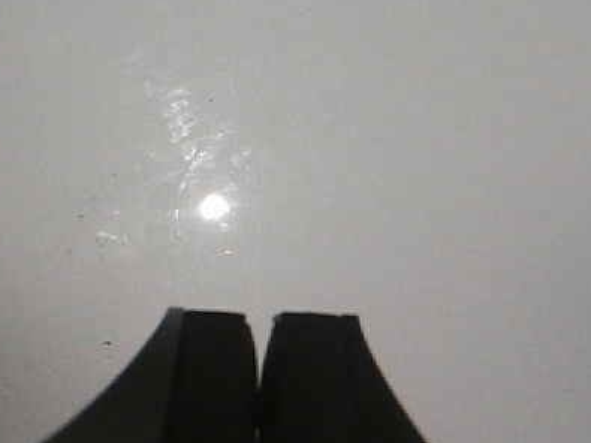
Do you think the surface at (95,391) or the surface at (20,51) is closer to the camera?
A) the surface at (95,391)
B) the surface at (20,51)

A

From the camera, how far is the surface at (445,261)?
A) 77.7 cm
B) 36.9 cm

B

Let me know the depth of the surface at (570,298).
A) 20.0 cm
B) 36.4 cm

B

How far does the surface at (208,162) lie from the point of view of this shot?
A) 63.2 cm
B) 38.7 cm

B

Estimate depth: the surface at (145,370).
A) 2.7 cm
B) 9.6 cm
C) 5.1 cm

B

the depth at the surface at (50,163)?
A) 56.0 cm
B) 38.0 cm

B

